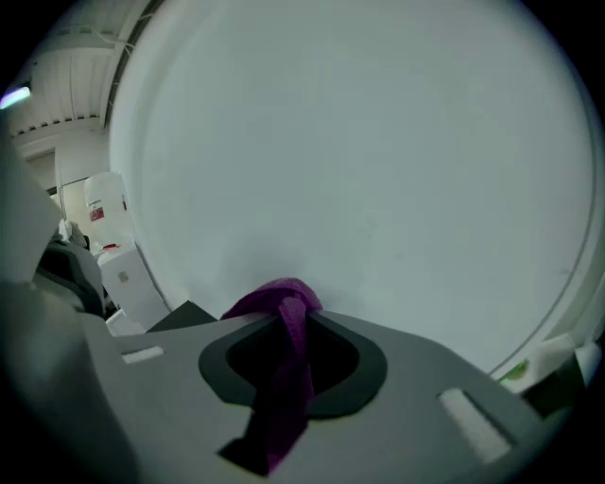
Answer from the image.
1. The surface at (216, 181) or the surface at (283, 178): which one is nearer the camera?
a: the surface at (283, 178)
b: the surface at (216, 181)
a: the surface at (283, 178)
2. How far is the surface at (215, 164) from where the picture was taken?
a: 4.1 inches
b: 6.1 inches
b: 6.1 inches
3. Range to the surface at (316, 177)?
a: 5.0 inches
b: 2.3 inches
a: 5.0 inches
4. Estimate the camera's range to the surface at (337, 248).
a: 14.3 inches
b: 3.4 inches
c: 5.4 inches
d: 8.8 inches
c: 5.4 inches
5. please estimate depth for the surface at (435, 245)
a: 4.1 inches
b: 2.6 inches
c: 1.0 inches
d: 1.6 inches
a: 4.1 inches
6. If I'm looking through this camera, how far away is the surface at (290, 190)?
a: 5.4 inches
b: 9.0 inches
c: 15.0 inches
a: 5.4 inches
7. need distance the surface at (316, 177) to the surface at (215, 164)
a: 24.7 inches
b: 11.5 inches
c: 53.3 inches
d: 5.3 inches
d: 5.3 inches
